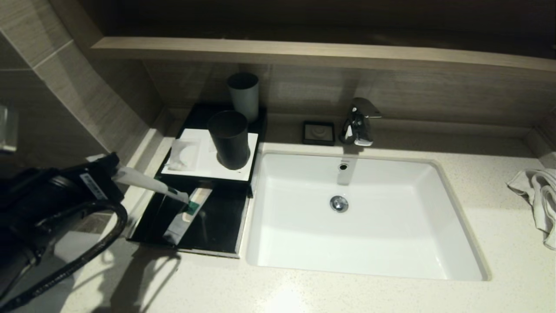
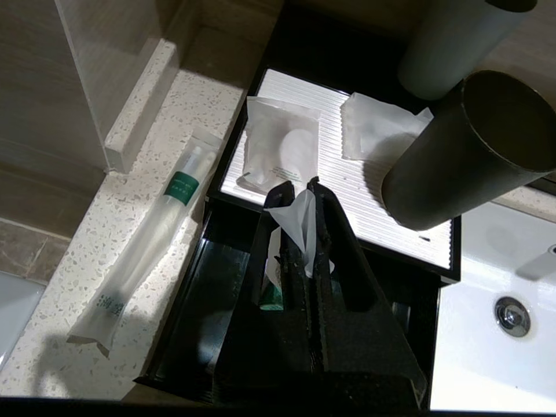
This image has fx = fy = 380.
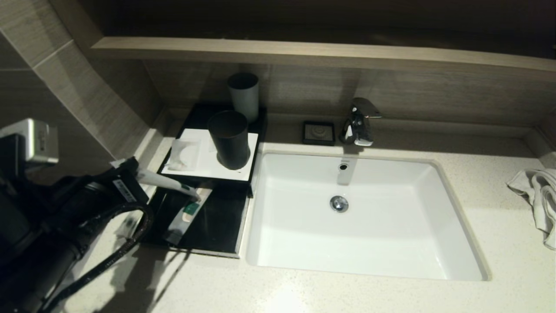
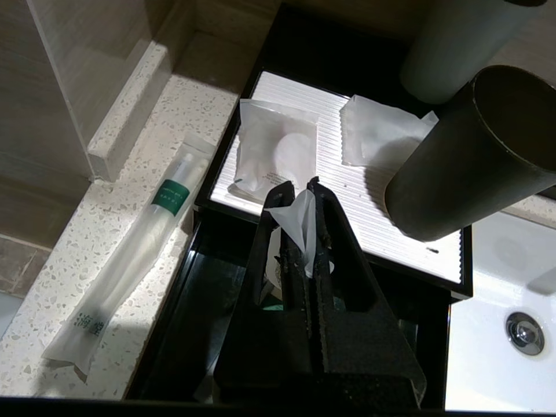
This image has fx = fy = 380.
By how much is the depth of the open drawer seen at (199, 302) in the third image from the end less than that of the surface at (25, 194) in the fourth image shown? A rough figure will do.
82 mm
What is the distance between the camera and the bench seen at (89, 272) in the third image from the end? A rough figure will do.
about 308 mm
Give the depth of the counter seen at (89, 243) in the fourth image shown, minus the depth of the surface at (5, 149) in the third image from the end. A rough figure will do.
-52 mm
